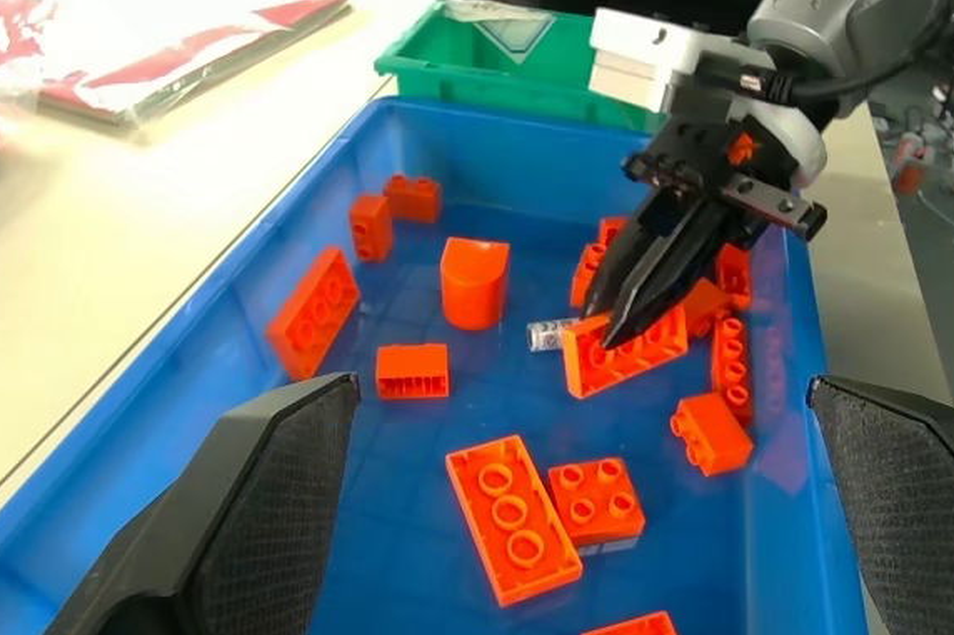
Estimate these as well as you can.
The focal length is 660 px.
How far should the jaws open to grab the orange brick seen at column 531, row 559, in inches? Answer in JSON. -> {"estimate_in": 1.2}
What's the z-distance of the orange brick seen at column 531, row 559 from the camera, in inches? Answer in JSON. -> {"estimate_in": 8.7}
